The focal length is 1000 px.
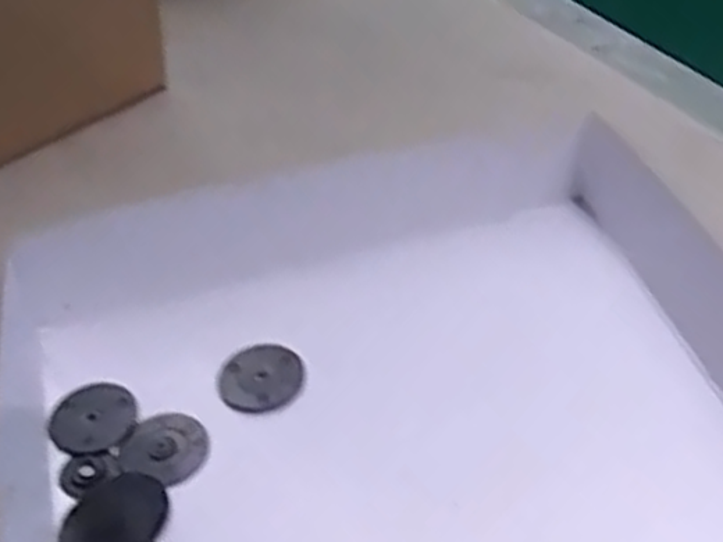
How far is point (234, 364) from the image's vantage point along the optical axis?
0.316 metres

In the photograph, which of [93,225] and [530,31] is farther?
[530,31]

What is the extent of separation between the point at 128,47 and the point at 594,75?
205mm

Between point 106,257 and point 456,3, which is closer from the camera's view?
point 106,257

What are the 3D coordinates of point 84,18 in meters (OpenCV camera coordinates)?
(-0.114, -0.104, 0.413)

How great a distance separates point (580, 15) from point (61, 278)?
0.270 metres

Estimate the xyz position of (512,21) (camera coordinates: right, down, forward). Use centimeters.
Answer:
(6.9, -11.4, 45.5)

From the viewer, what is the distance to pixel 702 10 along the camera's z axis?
95.6cm

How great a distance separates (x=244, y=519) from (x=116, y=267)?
0.304 ft

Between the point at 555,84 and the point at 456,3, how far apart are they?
0.288 feet

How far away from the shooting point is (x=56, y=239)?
1.031 feet

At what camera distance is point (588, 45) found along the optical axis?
0.443 meters

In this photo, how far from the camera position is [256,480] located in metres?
0.304

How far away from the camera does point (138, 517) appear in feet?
0.920

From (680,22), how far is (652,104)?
23.84 inches

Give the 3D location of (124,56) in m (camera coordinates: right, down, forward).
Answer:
(-0.105, -0.096, 0.447)

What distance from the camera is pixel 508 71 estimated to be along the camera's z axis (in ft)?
1.358

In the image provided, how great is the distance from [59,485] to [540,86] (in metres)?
0.237

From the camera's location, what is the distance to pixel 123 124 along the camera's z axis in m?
0.421

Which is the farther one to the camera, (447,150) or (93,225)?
(447,150)

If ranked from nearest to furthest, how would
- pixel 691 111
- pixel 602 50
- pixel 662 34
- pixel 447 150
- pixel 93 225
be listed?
pixel 93 225, pixel 447 150, pixel 691 111, pixel 602 50, pixel 662 34

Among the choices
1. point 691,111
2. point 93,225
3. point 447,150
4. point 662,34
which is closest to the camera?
point 93,225

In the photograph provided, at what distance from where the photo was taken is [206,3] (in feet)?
1.517
